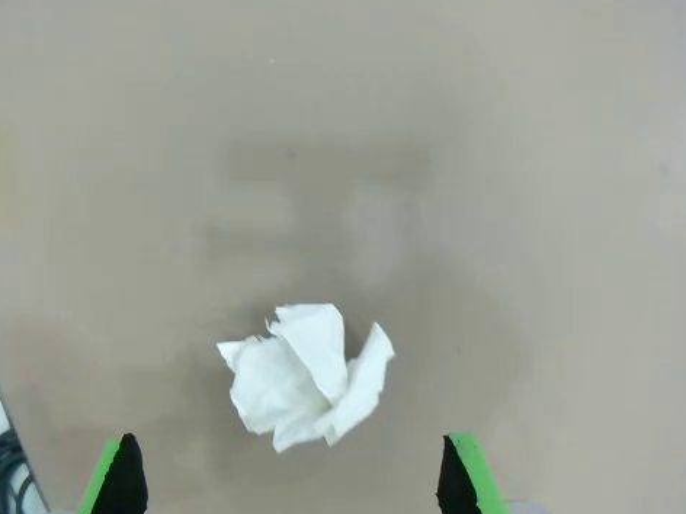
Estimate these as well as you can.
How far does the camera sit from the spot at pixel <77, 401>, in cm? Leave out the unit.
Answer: 20.3
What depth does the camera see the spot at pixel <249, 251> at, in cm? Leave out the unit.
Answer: 20.2
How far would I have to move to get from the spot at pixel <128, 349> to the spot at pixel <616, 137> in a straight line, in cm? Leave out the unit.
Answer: 22.7
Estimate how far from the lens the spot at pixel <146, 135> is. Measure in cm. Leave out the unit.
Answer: 19.7
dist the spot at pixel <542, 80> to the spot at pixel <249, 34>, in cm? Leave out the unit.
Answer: 12.1
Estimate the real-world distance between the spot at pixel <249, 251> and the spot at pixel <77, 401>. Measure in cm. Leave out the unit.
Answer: 10.1
